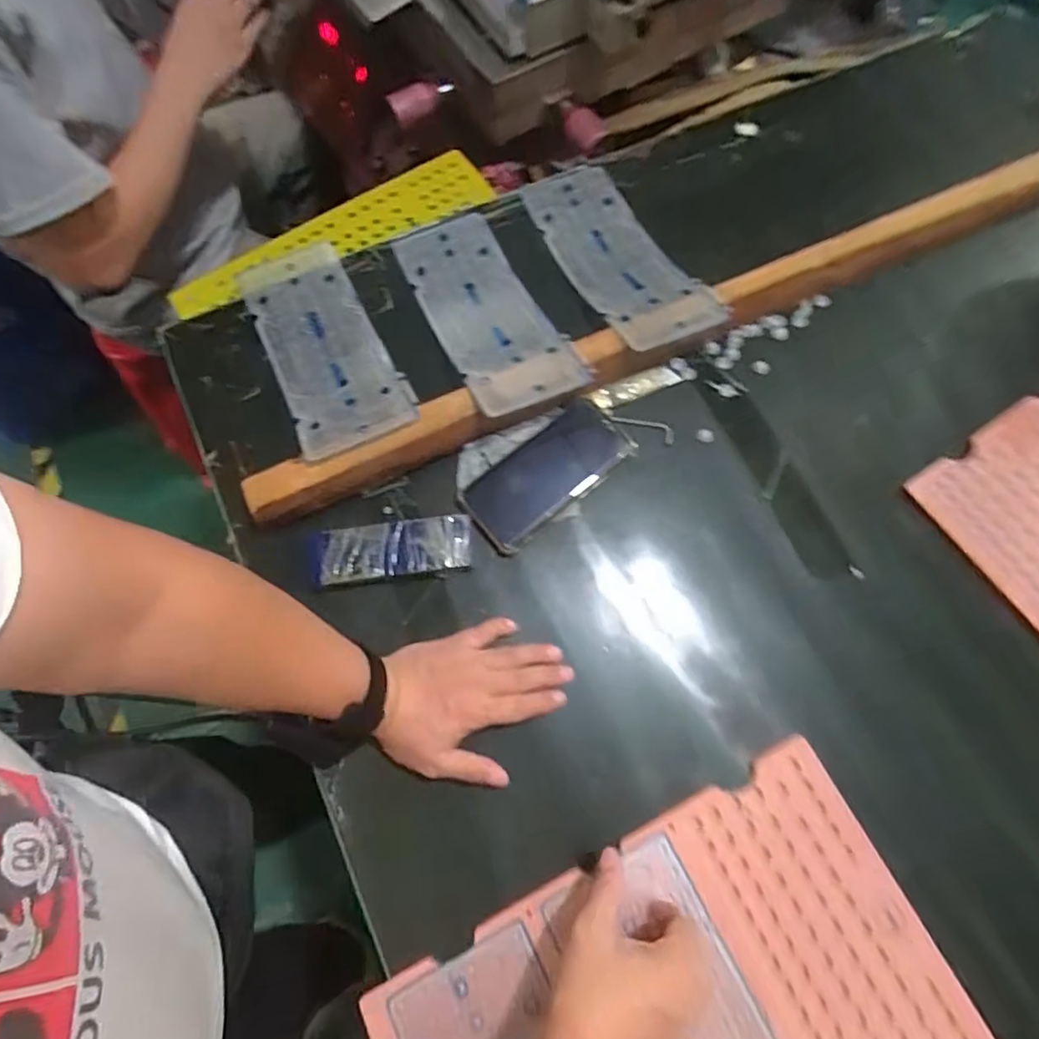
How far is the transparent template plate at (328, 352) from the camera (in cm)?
61.8
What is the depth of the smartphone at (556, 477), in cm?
56.4
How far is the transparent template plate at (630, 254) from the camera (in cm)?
65.2
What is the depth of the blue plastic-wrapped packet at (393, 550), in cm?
54.2
